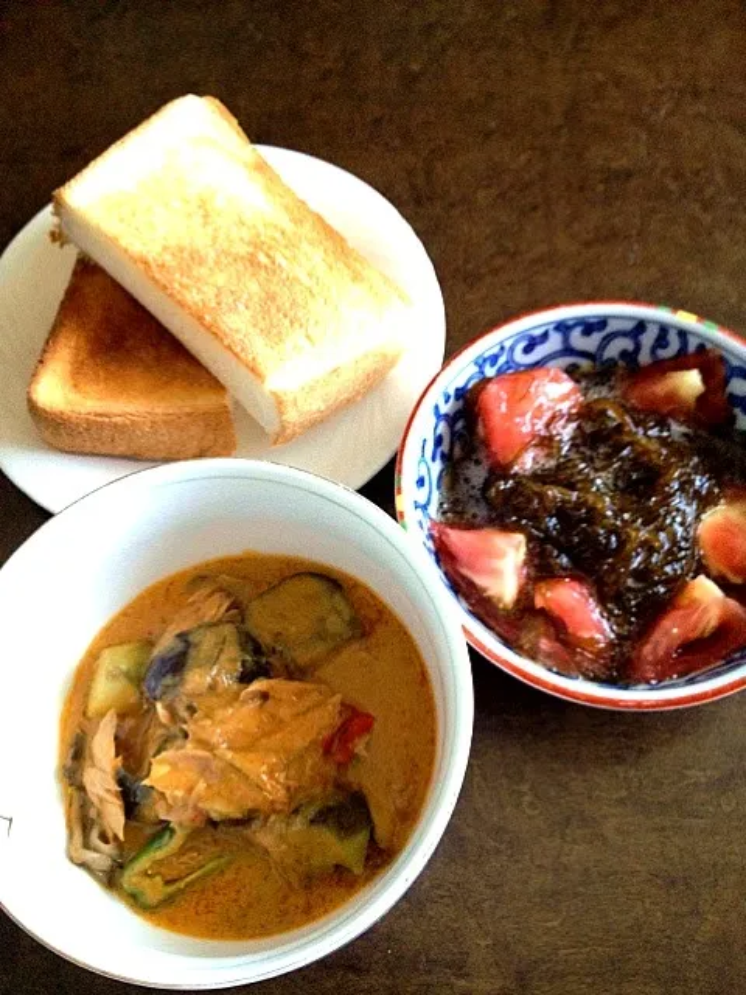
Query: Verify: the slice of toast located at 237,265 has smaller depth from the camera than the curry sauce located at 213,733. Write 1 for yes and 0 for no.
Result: 0
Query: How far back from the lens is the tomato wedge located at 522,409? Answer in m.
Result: 0.55
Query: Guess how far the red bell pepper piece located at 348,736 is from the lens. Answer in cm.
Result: 47
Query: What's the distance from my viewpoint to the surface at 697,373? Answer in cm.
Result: 56
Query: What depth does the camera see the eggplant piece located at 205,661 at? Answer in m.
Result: 0.48
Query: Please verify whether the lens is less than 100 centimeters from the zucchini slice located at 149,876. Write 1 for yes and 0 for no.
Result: 1
